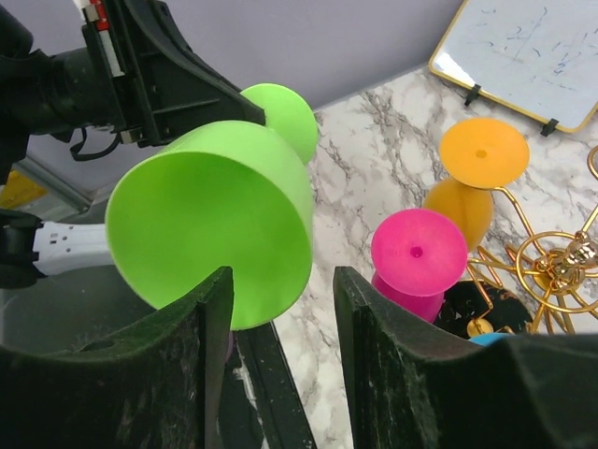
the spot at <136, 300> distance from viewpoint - 662 millimeters
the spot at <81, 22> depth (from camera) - 514 millimeters
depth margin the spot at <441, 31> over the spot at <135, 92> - 510 millimeters
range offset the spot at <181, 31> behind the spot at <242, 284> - 403 millimeters
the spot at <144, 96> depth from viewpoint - 258 millimeters
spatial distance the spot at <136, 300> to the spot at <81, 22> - 447 millimeters
